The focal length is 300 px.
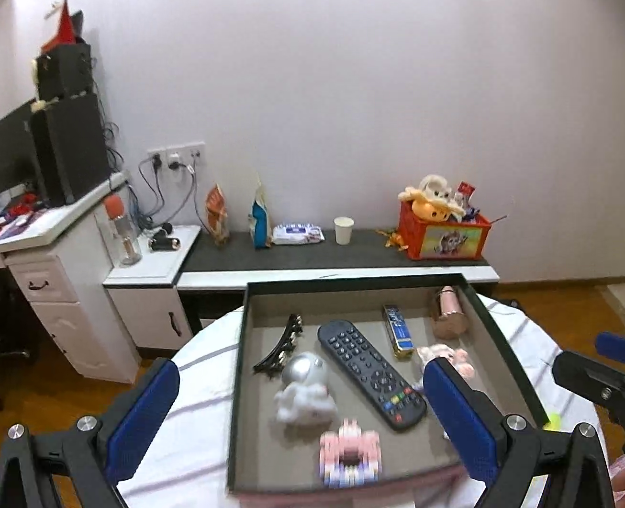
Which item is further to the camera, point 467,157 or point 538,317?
point 538,317

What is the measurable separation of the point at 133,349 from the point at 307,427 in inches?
44.07

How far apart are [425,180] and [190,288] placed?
0.873m

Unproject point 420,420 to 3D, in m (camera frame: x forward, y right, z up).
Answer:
(0.240, 0.108, -0.160)

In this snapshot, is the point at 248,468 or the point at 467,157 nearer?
the point at 248,468

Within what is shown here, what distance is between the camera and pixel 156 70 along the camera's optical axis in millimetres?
839

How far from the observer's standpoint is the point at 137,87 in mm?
863

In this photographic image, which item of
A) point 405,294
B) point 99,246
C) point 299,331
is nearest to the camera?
point 299,331

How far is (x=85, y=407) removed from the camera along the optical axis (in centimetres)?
82.9

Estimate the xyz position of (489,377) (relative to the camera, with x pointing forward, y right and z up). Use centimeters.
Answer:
(27.0, 20.4, -13.6)

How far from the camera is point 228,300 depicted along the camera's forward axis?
0.972 metres

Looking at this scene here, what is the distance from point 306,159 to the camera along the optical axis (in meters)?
1.084

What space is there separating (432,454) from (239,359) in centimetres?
20.3

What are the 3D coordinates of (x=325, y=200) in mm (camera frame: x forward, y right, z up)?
(1174, 53, 214)

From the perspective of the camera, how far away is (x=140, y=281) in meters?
0.866

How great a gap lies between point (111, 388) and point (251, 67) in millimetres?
1389

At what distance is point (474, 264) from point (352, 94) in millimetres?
784

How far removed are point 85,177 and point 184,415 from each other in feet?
3.202

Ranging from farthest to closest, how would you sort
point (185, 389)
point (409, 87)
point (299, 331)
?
point (409, 87) > point (299, 331) > point (185, 389)

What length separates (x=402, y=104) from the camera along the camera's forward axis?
38.52 inches

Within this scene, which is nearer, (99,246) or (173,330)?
(99,246)

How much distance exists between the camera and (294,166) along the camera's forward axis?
1.095m

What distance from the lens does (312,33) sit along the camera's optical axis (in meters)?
0.830
